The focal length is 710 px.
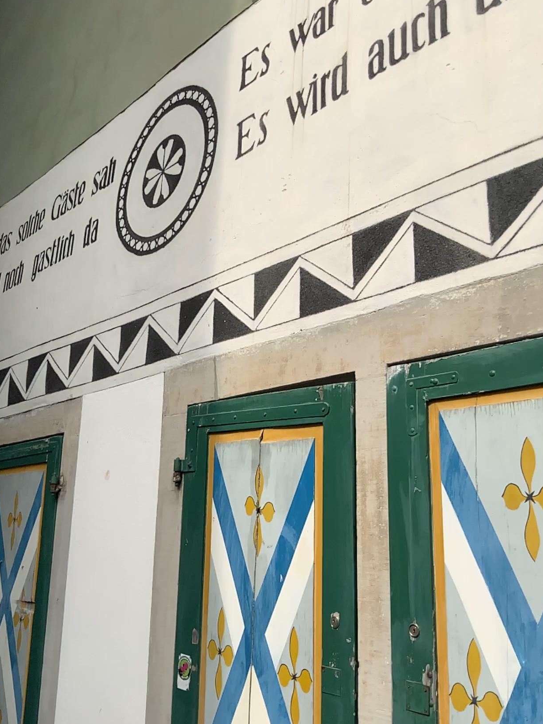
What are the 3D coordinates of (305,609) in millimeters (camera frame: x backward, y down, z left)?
(-1864, 655, -89)

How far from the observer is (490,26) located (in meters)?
1.73

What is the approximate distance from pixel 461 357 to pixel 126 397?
1.48 metres

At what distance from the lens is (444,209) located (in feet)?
5.75

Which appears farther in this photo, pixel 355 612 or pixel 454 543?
pixel 355 612

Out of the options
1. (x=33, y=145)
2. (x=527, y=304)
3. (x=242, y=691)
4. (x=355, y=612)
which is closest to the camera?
(x=527, y=304)

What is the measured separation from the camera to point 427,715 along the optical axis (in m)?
1.54

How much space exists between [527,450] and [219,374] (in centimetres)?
111

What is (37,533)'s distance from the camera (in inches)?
121

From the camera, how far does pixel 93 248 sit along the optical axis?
10.4 feet

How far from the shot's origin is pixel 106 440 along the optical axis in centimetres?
279

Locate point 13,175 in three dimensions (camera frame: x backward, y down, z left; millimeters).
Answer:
(-4335, -1149, 1589)

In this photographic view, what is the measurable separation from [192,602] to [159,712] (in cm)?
35

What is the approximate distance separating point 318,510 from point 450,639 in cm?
49

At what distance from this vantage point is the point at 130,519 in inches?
100

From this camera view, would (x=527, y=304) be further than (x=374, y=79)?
No

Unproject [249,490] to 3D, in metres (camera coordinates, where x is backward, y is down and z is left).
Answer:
(-2.12, 0.39, 0.07)

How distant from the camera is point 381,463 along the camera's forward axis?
176cm

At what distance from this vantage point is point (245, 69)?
8.31ft

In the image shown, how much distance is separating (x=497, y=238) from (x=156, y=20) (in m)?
2.26

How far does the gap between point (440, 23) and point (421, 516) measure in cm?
127

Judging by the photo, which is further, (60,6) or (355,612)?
(60,6)

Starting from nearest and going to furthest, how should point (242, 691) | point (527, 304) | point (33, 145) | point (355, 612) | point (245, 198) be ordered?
point (527, 304)
point (355, 612)
point (242, 691)
point (245, 198)
point (33, 145)
